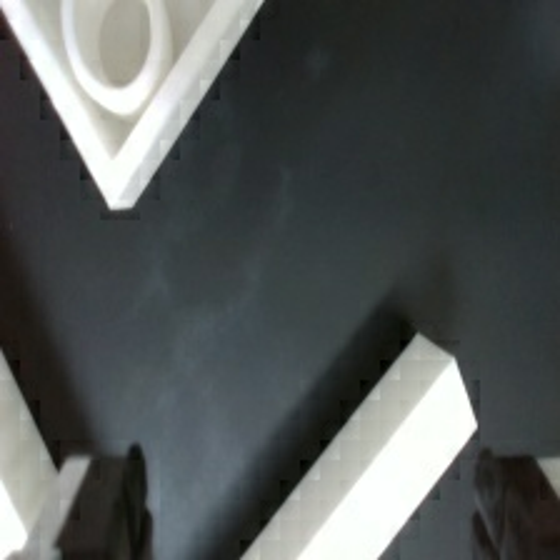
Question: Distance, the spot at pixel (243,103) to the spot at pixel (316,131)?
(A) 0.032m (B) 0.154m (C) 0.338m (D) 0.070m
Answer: (A) 0.032m

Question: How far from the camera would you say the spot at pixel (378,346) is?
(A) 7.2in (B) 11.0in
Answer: (A) 7.2in

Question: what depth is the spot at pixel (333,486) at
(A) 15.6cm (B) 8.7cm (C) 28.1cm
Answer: (A) 15.6cm

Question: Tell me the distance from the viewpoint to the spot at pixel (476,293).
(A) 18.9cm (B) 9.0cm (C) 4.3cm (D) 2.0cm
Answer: (A) 18.9cm

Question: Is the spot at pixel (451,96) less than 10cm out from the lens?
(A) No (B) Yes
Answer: (A) No

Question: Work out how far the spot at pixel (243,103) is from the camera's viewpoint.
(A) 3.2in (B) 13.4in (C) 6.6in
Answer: (C) 6.6in

